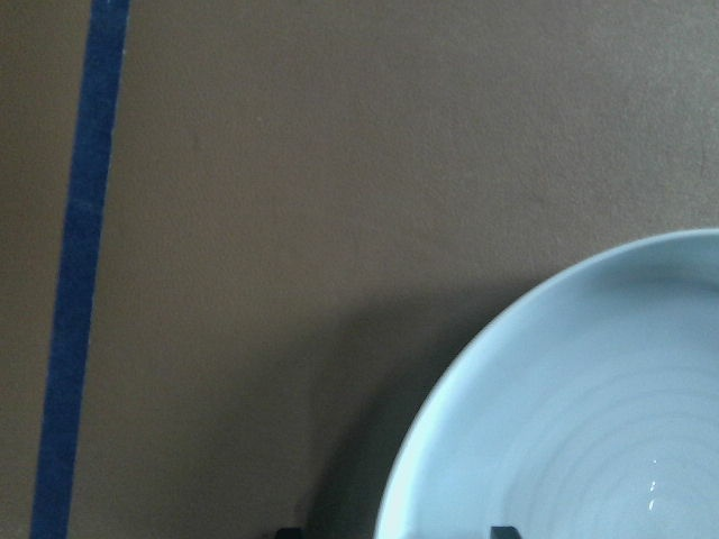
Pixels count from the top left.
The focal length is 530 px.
Query: What depth does the camera see point <19, 142> at?
Result: 14.5 cm
Query: Depth to point <29, 313>, please.
Result: 14.7 cm
Query: distance from camera to point <196, 81>?
Result: 14.9 cm
Query: Is point <167, 139> more than 30 cm from where the picture was taken? True or false?
Result: false
Query: How far is point <437, 45> from where the picture was taken?
Result: 15.6 cm
Query: Give the depth of point <580, 407> relative to the camera.
Result: 16.0 cm
Query: I'd like the distance from the camera to point <125, 204>.
Result: 14.9 cm
